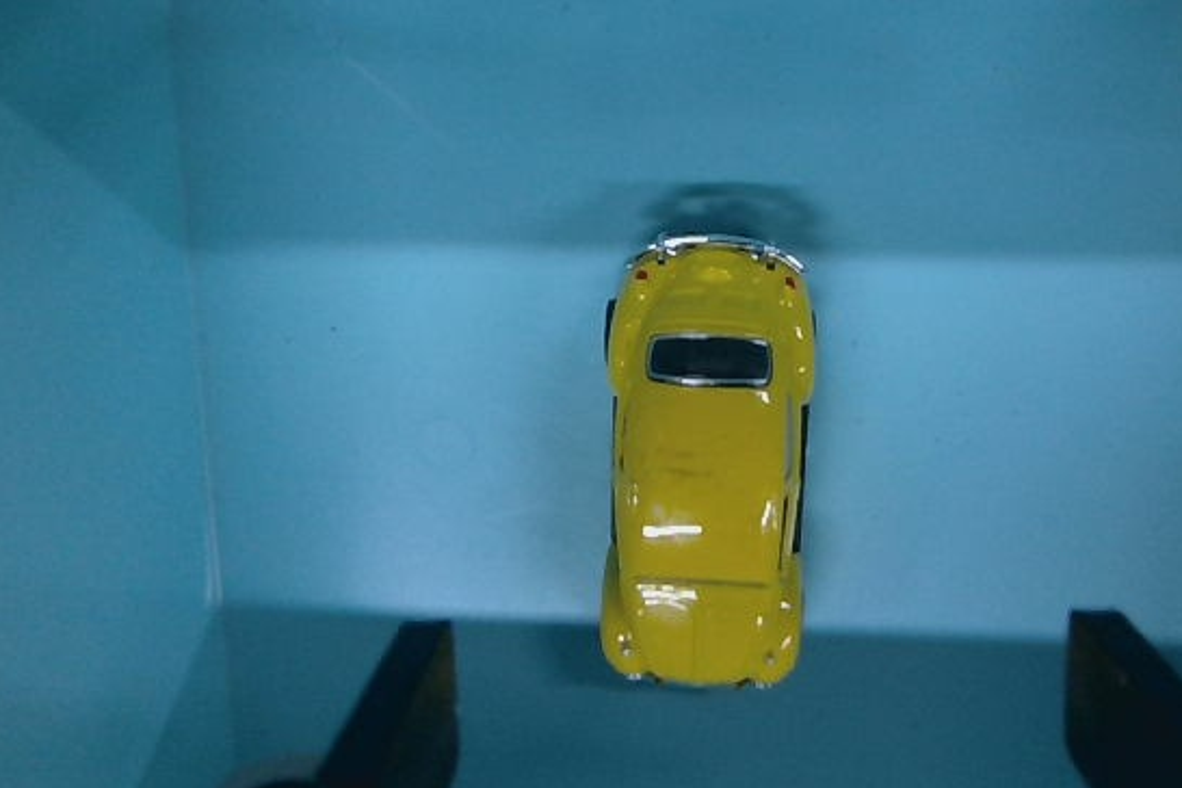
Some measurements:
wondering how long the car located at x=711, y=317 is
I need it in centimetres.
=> 9.9
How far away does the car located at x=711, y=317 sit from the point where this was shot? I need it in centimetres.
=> 20.9
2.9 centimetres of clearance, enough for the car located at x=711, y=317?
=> no
